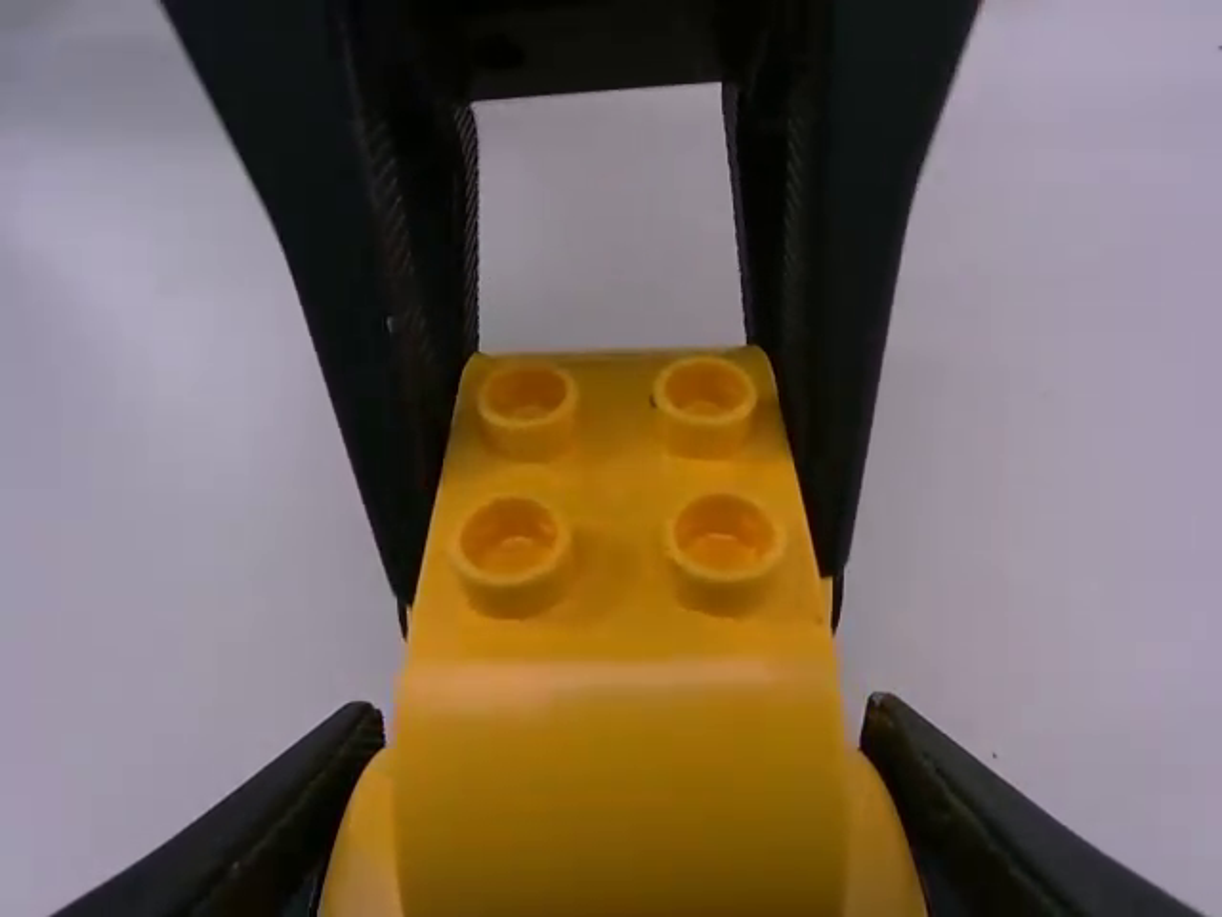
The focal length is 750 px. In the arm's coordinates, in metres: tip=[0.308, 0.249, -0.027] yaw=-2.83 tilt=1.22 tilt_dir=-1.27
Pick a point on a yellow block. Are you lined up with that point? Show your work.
Yellow block: pixel (621, 736)
Where the gripper would land if lowered straight down: (618, 742)
Gap right in the picture ≈ 0.000 m
Gap up in the picture ≈ -0.018 m
Picture right, in the arm's axes = (cos(yaw), sin(yaw)) = (cos(-2.83), sin(-2.83)) = (-0.952, -0.307)
Picture up, in the arm's axes = (-sin(yaw), cos(yaw)) = (0.307, -0.952)
Move = gap right · picture right + gap up · picture up = 0.000 · (-0.952, -0.307) + (-0.018) · (0.307, -0.952) = (-0.006, 0.017) m
Target = tip + move = (0.308, 0.249) + (-0.006, 0.017) = (0.302, 0.266) m
Length of the move = √((-0.006)² + 0.017²) = 0.018 m
Lined up (within 0.02 m)? 0.018 < 0.02, so yes
